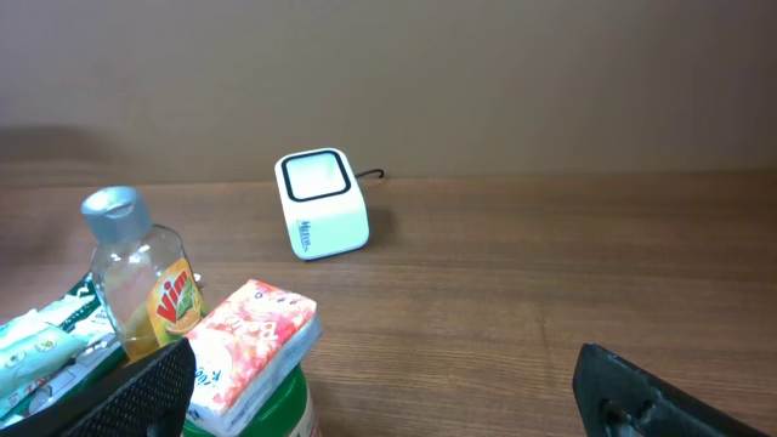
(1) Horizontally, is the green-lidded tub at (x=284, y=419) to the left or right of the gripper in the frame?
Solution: left
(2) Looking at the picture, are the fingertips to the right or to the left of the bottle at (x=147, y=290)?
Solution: right
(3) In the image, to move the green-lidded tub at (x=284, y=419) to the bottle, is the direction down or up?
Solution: up
